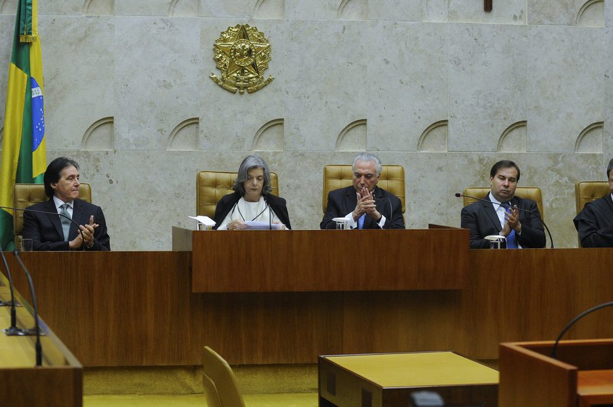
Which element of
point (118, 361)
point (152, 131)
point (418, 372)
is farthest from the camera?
point (152, 131)

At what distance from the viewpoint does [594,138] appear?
1304 centimetres

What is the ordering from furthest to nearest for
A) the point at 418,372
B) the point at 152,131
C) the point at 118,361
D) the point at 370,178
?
1. the point at 152,131
2. the point at 370,178
3. the point at 118,361
4. the point at 418,372

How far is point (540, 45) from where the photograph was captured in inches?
506

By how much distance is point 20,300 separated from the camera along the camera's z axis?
501cm

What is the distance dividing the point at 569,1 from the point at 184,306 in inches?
232

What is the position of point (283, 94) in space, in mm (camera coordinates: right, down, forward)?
(-173, -827, 12297)

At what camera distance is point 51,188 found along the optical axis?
9.59 m

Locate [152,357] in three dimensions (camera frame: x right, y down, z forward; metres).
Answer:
(-0.76, 0.76, 8.02)

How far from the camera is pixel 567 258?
8531 millimetres

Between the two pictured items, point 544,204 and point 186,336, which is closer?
point 186,336

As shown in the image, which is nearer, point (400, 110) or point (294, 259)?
point (294, 259)

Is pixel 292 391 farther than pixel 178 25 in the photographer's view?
No

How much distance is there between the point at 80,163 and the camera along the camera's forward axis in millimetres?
11945

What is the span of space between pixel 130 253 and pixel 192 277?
367 mm

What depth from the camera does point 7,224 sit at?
11.1 meters

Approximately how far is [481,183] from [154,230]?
2.59m

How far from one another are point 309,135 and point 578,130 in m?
2.25

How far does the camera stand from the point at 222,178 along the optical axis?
33.9 feet

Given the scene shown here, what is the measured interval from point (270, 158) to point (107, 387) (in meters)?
4.48

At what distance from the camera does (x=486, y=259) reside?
8484 mm

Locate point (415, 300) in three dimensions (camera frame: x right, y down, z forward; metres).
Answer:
(0.57, 0.50, 8.41)

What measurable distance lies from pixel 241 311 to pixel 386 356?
2555 mm
